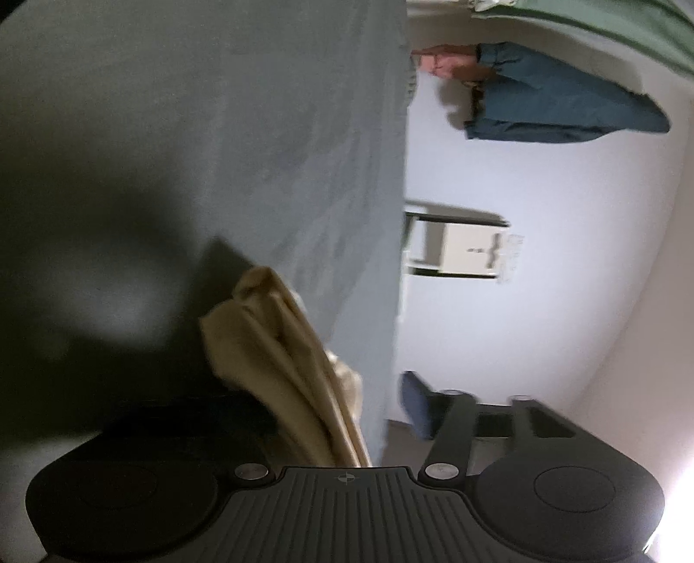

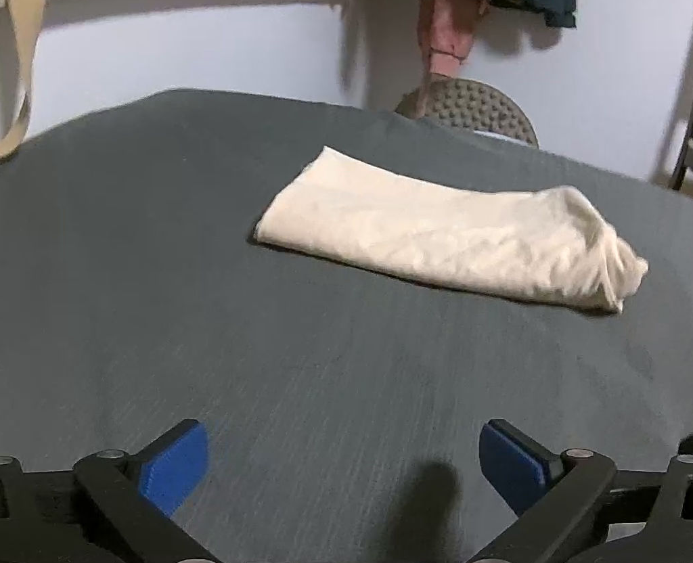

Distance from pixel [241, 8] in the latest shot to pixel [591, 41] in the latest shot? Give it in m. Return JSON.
{"estimate_m": 1.09}
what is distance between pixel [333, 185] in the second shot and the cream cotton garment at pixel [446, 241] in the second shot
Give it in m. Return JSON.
{"estimate_m": 0.09}
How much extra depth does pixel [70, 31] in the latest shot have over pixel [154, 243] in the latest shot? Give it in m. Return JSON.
{"estimate_m": 0.15}
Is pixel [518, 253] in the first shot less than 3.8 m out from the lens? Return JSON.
{"estimate": true}
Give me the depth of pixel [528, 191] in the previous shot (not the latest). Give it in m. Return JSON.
{"estimate_m": 1.43}
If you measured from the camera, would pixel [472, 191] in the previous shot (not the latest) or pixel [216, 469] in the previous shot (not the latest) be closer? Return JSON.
{"estimate": "pixel [216, 469] in the previous shot (not the latest)"}
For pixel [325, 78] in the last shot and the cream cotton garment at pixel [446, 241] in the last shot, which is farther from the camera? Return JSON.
{"estimate": "pixel [325, 78] in the last shot"}
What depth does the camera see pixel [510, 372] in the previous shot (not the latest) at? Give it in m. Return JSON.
{"estimate_m": 2.06}
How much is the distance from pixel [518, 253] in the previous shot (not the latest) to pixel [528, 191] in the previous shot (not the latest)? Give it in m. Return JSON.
{"estimate_m": 0.36}
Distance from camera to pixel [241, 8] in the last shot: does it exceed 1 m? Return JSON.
{"estimate": false}
